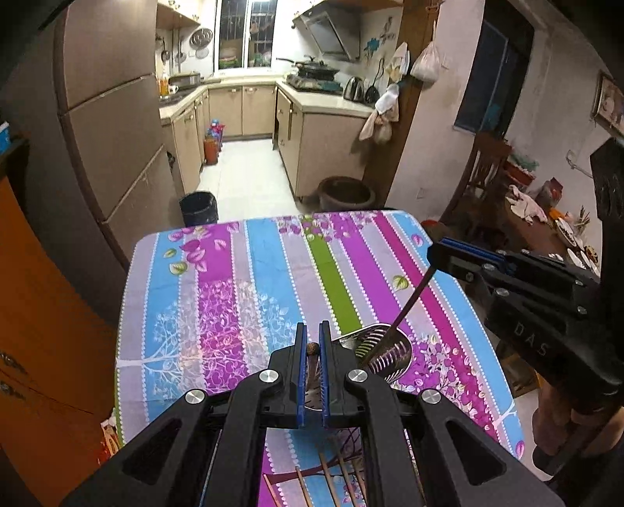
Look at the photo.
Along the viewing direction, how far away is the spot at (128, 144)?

0.546 meters

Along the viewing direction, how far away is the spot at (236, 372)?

0.350 meters

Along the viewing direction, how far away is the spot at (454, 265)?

0.126 meters

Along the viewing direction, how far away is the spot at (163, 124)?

1.058 meters

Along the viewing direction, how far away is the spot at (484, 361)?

0.397 meters

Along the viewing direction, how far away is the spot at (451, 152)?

1.355 meters

